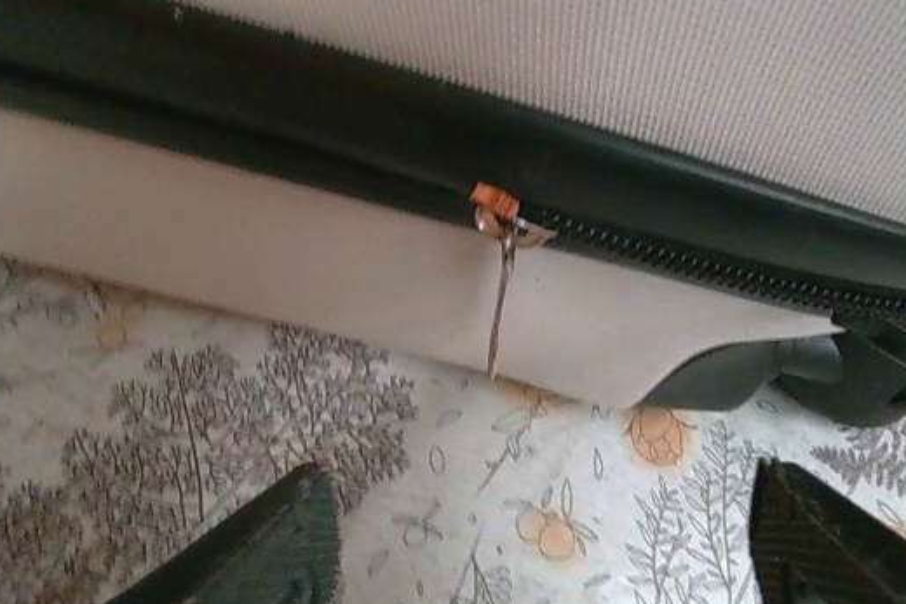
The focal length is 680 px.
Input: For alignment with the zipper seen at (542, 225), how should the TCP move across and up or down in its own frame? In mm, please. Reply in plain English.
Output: The alignment correction needed for the zipper seen at (542, 225) in the gripper frame is 1 millimetre left and 33 millimetres up.
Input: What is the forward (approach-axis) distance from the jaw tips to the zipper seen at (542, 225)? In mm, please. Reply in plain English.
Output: The forward offset of the zipper seen at (542, 225) from the gripper's fingertips along the approach axis is 20 millimetres.
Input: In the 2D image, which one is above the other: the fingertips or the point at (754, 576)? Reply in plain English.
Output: In the 2D image, the fingertips are above the point at (754, 576).
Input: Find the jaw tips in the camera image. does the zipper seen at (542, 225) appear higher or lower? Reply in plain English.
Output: The zipper seen at (542, 225) is higher in the camera image.
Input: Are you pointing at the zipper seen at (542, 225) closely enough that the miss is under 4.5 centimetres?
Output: Yes.
